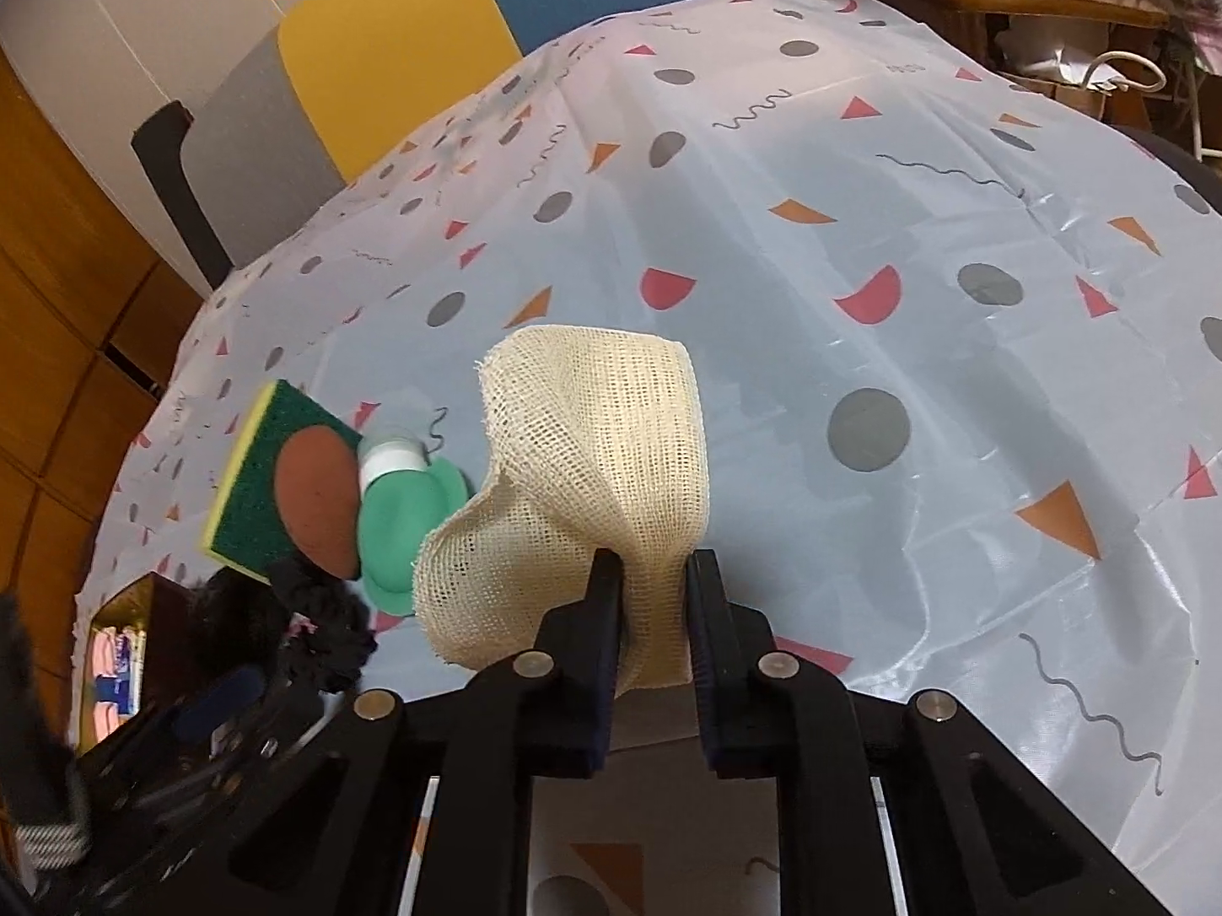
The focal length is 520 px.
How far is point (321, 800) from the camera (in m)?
0.045
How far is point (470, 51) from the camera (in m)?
0.593
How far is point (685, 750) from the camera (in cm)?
14.1
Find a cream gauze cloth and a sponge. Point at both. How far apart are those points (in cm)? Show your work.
Cream gauze cloth: pixel (595, 438), depth ≈ 11.3 cm
Sponge: pixel (244, 530), depth ≈ 18.5 cm
Difference across the image ≈ 18.5 cm
Depth difference = 18.5 - 11.3 = 7.2 cm
Total distance = sqrt(difference across the image^2 + depth difference^2) = sqrt(18.5^2 + 7.2^2) = 19.9 cm
